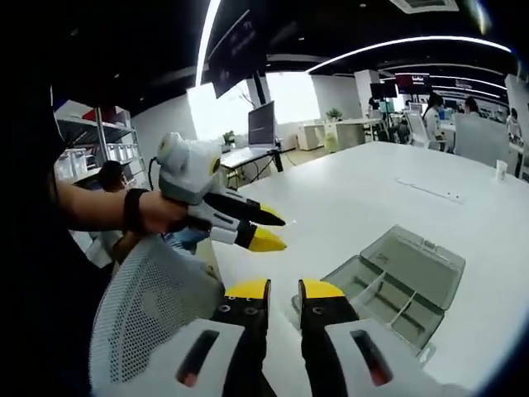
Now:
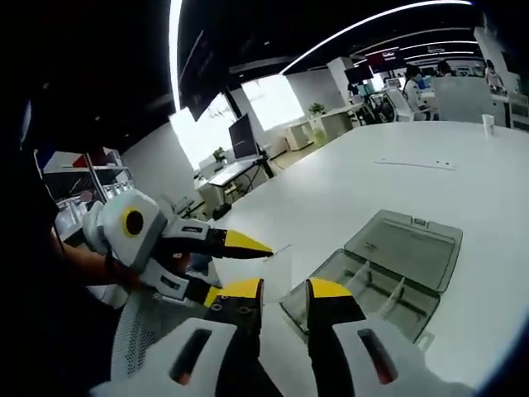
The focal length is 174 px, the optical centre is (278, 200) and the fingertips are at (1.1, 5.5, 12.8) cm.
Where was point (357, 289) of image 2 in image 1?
[367, 298]
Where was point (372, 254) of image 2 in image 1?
[385, 265]
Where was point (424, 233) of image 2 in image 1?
[431, 256]
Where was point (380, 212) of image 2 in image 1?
[394, 227]
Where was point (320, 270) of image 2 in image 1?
[336, 272]
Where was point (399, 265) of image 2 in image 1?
[408, 279]
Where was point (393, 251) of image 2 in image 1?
[403, 266]
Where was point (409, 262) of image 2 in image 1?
[418, 279]
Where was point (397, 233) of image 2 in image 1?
[408, 251]
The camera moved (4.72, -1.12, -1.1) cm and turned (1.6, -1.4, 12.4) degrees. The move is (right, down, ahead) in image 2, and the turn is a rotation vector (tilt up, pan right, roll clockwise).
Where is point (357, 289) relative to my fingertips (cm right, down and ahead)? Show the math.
Match in image 1: (367, 298)
Lens distortion: too large to triangulate
Depth by eye ≈ 19.3 cm
Right of the camera ≈ 10.5 cm
Down from the camera ≈ 12.0 cm
Offset = (right, down, depth) - fingertips = (10.5, 12.0, 19.3) - (1.1, 5.5, 12.8) = (9.4, 6.5, 6.5) cm
Between the fingers? no
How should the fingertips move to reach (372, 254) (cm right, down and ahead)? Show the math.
Match in image 1: (385, 265)
Lens distortion: too large to triangulate
Depth by eye ≈ 21.5 cm
Right of the camera ≈ 13.4 cm
Down from the camera ≈ 7.8 cm
Offset = (right, down, depth) - fingertips = (13.4, 7.8, 21.5) - (1.1, 5.5, 12.8) = (12.3, 2.3, 8.7) cm
Between the fingers? no
